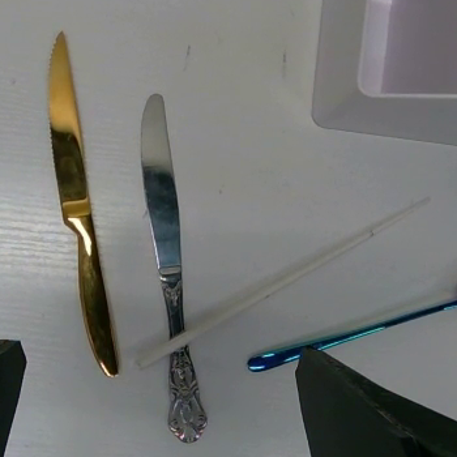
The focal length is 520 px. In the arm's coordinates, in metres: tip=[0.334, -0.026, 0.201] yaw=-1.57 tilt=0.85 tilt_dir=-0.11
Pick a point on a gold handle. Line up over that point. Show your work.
Gold handle: at (92, 286)
Going straight down, the gripper lands at: (131, 311)
Offset right in the picture ≈ -0.026 m
Offset up in the picture ≈ 0.016 m
Picture right, in the arm's axes = (cos(yaw), sin(yaw)) = (cos(-1.57), sin(-1.57)) = (0.001, -1.000)
Picture up, in the arm's axes = (-sin(yaw), cos(yaw)) = (1.000, 0.001)
Move = offset right × picture right + offset up × picture up = -0.026 × (0.001, -1.000) + 0.016 × (1.000, 0.001) = (0.016, 0.026) m
Goal = tip + move = (0.334, -0.026) + (0.016, 0.026) = (0.350, 0.000) m
Distance to move = √(0.016² + 0.026²) = 0.031 m
Lined up before the move (within 0.02 m)? 0.031 ≥ 0.02, so no
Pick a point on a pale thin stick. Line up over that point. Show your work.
Pale thin stick: at (272, 286)
Going straight down, the gripper lands at: (131, 311)
Offset right in the picture ≈ 0.093 m
Offset up in the picture ≈ 0.017 m
Picture right, in the arm's axes = (cos(yaw), sin(yaw)) = (cos(-1.57), sin(-1.57)) = (0.001, -1.000)
Picture up, in the arm's axes = (-sin(yaw), cos(yaw)) = (1.000, 0.001)
Move = offset right × picture right + offset up × picture up = 0.093 × (0.001, -1.000) + 0.017 × (1.000, 0.001) = (0.017, -0.093) m
Goal = tip + move = (0.334, -0.026) + (0.017, -0.093) = (0.351, -0.119) m
Distance to move = √(0.017² + (-0.093)²) = 0.095 m
Lined up before the move (within 0.02 m)? 0.095 ≥ 0.02, so no
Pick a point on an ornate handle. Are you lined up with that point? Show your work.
Ornate handle: at (187, 417)
Going straight down, the gripper lands at: (131, 311)
Offset right in the picture ≈ 0.037 m
Offset up in the picture ≈ -0.072 m
Picture right, in the arm's axes = (cos(yaw), sin(yaw)) = (cos(-1.57), sin(-1.57)) = (0.001, -1.000)
Picture up, in the arm's axes = (-sin(yaw), cos(yaw)) = (1.000, 0.001)
Move = offset right × picture right + offset up × picture up = 0.037 × (0.001, -1.000) + (-0.072) × (1.000, 0.001) = (-0.072, -0.037) m
Goal = tip + move = (0.334, -0.026) + (-0.072, -0.037) = (0.262, -0.063) m
Distance to move = √((-0.072)² + (-0.037)²) = 0.081 m
Lined up (within 0.02 m)? 0.081 ≥ 0.02, so no
